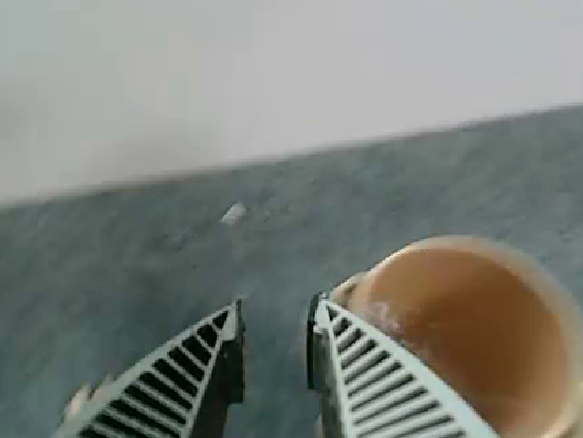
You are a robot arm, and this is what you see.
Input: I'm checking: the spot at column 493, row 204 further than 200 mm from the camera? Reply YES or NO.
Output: YES
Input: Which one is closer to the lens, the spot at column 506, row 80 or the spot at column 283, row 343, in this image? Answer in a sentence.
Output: The nearer one is the spot at column 283, row 343.
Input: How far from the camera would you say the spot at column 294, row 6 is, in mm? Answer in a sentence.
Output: The spot at column 294, row 6 sits about 373 mm away.
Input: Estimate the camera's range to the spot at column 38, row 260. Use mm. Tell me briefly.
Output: Close to 422 mm.
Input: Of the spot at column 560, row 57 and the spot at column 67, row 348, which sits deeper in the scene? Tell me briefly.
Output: Farther: the spot at column 560, row 57
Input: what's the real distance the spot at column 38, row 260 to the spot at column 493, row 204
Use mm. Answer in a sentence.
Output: My estimate is 328 mm.
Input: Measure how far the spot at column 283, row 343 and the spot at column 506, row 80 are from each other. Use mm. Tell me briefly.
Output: approx 263 mm
